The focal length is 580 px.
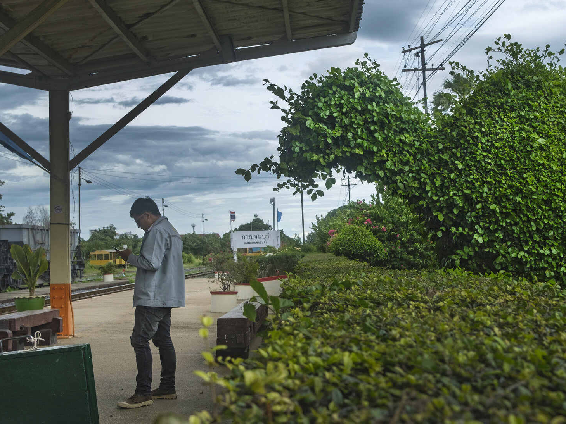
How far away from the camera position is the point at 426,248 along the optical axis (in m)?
7.27

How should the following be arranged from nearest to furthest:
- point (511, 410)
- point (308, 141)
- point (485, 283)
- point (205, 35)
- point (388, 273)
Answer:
point (511, 410) → point (485, 283) → point (388, 273) → point (308, 141) → point (205, 35)

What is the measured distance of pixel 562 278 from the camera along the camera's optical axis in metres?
5.31

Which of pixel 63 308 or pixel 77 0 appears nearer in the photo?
pixel 77 0

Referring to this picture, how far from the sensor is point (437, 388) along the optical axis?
1393 mm

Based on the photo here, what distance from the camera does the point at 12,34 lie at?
6.00 meters

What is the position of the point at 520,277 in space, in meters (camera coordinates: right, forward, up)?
(2.24, 5.23, -0.62)

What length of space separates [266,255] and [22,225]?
35.9ft

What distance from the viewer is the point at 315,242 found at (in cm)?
3879

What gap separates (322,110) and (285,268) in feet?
34.4

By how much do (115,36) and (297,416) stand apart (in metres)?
7.68

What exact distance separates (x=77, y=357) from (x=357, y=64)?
469 centimetres

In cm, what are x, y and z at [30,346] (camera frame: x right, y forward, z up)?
(-323, 790, -174)

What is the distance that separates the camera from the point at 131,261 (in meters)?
5.63

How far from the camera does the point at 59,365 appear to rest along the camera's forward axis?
2893 millimetres

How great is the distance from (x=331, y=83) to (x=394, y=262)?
5.29 metres

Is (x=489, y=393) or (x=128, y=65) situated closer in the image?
(x=489, y=393)

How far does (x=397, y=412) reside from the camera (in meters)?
1.15

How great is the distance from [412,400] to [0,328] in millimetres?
7243

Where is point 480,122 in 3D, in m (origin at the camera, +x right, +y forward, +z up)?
(2.10, 5.98, 0.96)

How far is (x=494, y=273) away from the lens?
5590 millimetres

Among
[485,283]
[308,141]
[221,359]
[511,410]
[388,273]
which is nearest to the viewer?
[511,410]

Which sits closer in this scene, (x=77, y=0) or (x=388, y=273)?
(x=388, y=273)
